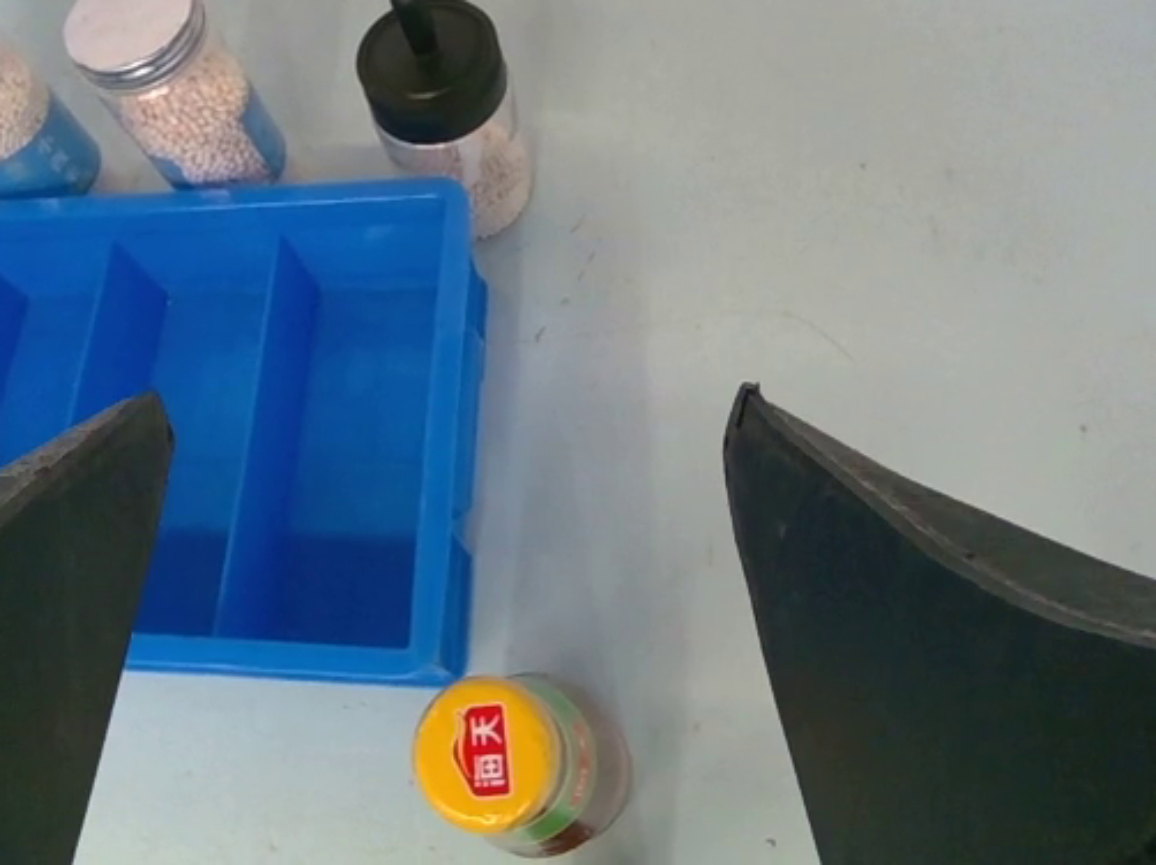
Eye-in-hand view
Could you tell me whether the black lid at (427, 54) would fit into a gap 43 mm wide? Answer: no
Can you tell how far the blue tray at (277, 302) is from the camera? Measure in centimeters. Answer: approx. 44.1 cm
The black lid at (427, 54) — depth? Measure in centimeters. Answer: approx. 40.9 cm
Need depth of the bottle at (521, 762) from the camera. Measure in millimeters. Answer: approx. 218 mm
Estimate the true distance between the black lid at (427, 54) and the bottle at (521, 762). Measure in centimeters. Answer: approx. 28.2 cm
